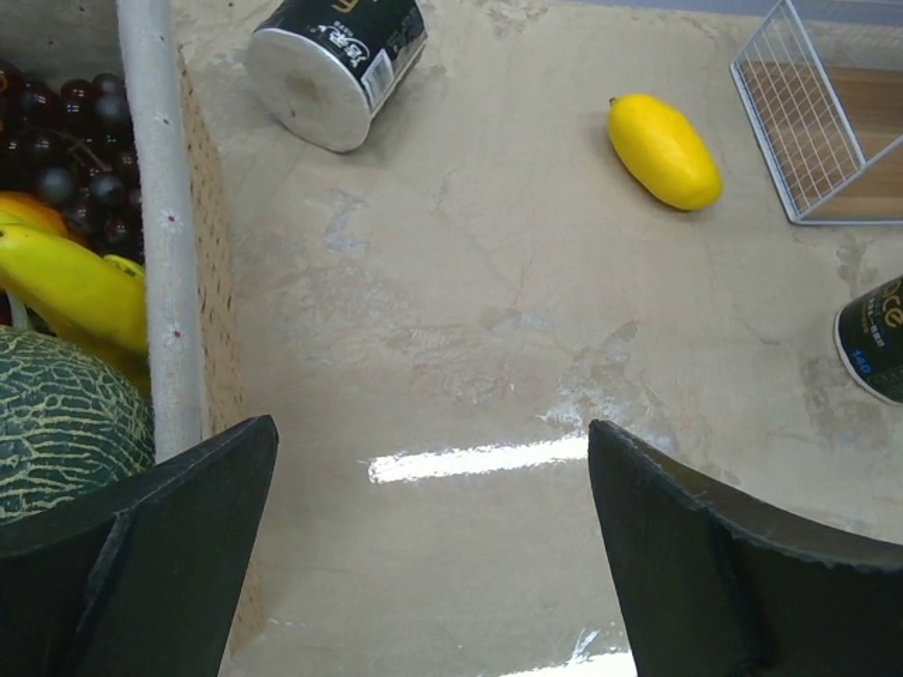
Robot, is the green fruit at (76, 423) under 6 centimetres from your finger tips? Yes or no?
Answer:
No.
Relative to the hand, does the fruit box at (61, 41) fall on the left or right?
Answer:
Left.
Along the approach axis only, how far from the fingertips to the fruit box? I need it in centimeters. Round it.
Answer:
Approx. 25 centimetres.
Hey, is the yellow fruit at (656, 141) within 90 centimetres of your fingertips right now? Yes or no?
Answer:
Yes.
